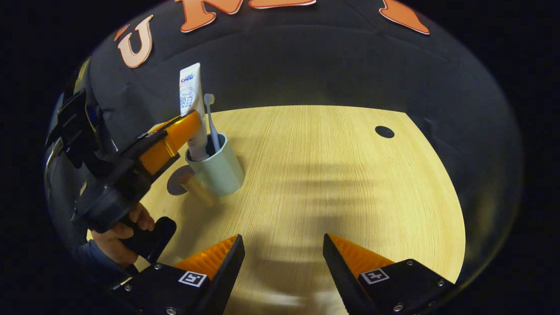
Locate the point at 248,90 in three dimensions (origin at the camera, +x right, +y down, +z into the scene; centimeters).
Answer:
(-9.5, -23.3, 44.9)

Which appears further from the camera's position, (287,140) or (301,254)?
(287,140)

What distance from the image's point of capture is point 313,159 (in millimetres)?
310

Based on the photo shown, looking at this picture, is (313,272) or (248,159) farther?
(248,159)

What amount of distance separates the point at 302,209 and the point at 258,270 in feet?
0.426

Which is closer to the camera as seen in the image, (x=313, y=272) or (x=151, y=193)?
(x=313, y=272)

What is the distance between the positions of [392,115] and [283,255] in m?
0.494

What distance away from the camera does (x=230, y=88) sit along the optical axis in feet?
1.468

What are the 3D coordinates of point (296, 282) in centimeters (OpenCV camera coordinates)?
(2.3, 18.9, 15.5)

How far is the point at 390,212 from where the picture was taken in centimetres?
20.5

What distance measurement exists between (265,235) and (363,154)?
10.00 inches

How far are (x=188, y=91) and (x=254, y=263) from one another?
29.0 cm

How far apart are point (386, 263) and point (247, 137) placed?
387 mm

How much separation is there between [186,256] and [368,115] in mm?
566

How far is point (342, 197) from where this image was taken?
0.242m

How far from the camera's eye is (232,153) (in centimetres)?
25.6

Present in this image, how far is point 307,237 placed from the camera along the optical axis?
0.203 meters

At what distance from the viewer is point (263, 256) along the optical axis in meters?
0.190

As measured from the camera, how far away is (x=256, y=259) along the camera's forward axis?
0.617 feet

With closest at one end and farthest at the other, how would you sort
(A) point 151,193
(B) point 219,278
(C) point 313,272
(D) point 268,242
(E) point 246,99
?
1. (B) point 219,278
2. (C) point 313,272
3. (D) point 268,242
4. (A) point 151,193
5. (E) point 246,99

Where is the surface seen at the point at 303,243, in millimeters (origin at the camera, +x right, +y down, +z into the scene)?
(34, 138, 197)

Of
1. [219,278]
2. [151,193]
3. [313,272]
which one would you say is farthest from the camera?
[151,193]

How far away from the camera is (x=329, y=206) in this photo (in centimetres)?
23.5
